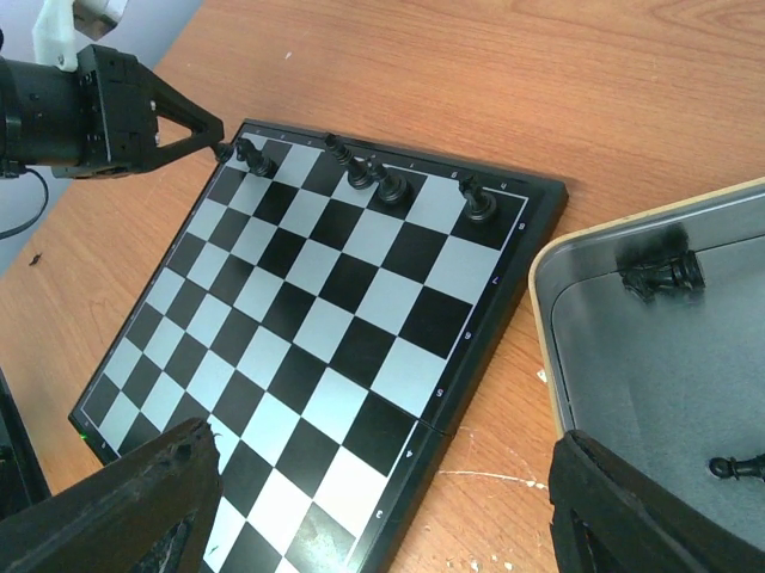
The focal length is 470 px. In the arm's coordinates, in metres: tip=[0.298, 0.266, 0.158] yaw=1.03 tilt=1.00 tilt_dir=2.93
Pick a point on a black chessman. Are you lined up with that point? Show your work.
Black chessman: at (360, 178)
Spot straight below the gripper: (535, 475)
Error right in the picture ~ -0.079 m
Error up in the picture ~ 0.176 m
Picture right, in the arm's axes = (cos(yaw), sin(yaw)) = (cos(1.03), sin(1.03)) = (0.515, 0.857)
Picture up, in the arm's axes = (-sin(yaw), cos(yaw)) = (-0.857, 0.515)
Move = error right * picture right + error up * picture up = -0.079 * (0.515, 0.857) + 0.176 * (-0.857, 0.515) = (-0.192, 0.023) m
Goal = tip + move = (0.298, 0.266) + (-0.192, 0.023) = (0.106, 0.289) m
Length of the move = sqrt((-0.192)**2 + 0.023**2) = 0.193 m
Lined up (within 0.02 m)? 0.193 >= 0.02, so no
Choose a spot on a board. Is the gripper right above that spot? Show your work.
Board: at (317, 319)
Spot straight below the gripper: (535, 475)
Error right in the picture ~ -0.114 m
Error up in the picture ~ 0.090 m
Picture right, in the arm's axes = (cos(yaw), sin(yaw)) = (cos(1.03), sin(1.03)) = (0.515, 0.857)
Picture up, in the arm's axes = (-sin(yaw), cos(yaw)) = (-0.857, 0.515)
Move = error right * picture right + error up * picture up = -0.114 * (0.515, 0.857) + 0.090 * (-0.857, 0.515) = (-0.136, -0.051) m
Goal = tip + move = (0.298, 0.266) + (-0.136, -0.051) = (0.162, 0.215) m
Length of the move = sqrt((-0.136)**2 + (-0.051)**2) = 0.145 m
Lined up (within 0.02 m)? 0.145 >= 0.02, so no
